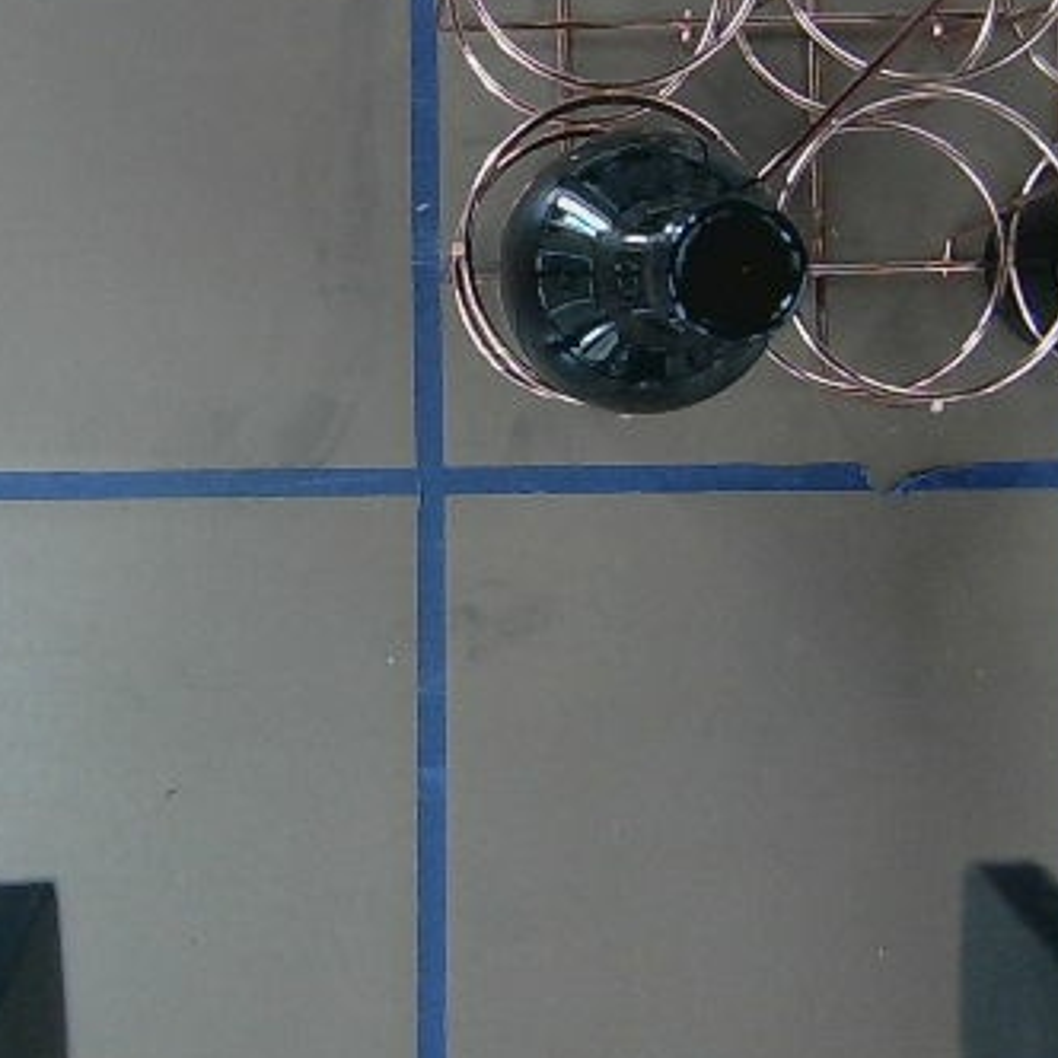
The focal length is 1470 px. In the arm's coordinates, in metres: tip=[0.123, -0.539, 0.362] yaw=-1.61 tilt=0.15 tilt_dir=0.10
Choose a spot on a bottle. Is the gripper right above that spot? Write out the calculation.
Bottle: pixel (651, 266)
Spot straight below the gripper: (454, 584)
Gap right in the picture ≈ 0.035 m
Gap up in the picture ≈ 0.082 m
Picture right, in the arm's axes = (cos(yaw), sin(yaw)) = (cos(-1.61), sin(-1.61)) = (-0.039, -0.999)
Picture up, in the arm's axes = (-sin(yaw), cos(yaw)) = (0.999, -0.039)
Move = gap right × picture right + gap up × picture up = 0.035 × (-0.039, -0.999) + 0.082 × (0.999, -0.039) = (0.081, -0.038) m
Target = tip + move = (0.123, -0.539) + (0.081, -0.038) = (0.204, -0.577) m
Distance to move = √(0.081² + (-0.038)²) = 0.089 m
Lined up (within 0.02 m)? 0.089 ≥ 0.02, so no
